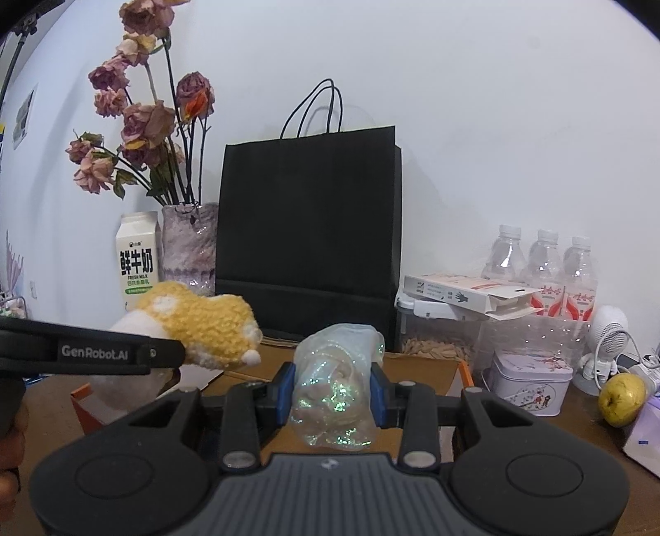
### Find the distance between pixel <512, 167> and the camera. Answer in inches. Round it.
14 inches

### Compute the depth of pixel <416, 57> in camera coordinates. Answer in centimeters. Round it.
37 centimeters

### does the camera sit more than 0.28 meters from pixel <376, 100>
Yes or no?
yes

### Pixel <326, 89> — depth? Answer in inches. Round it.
17 inches

